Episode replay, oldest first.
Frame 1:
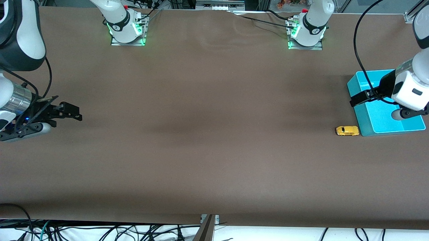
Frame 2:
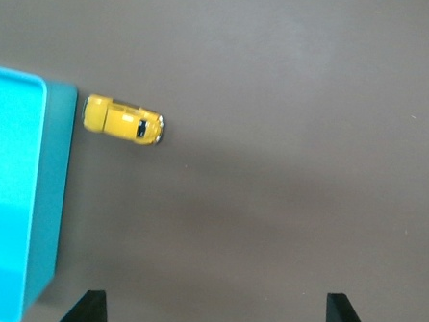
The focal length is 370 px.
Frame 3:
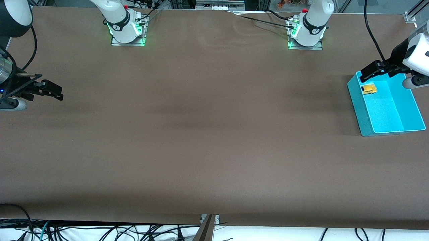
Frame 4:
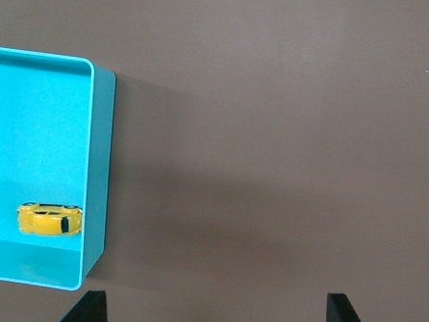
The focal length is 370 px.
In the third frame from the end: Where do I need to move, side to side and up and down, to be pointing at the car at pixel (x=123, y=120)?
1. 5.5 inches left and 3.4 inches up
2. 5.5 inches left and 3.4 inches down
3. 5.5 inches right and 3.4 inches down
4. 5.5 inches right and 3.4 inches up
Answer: 1
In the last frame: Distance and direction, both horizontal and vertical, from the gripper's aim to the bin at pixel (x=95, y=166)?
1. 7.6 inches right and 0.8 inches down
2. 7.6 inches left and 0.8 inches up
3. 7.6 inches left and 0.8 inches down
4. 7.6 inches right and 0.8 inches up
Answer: 2
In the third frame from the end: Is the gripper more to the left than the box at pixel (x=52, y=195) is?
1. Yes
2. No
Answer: 2
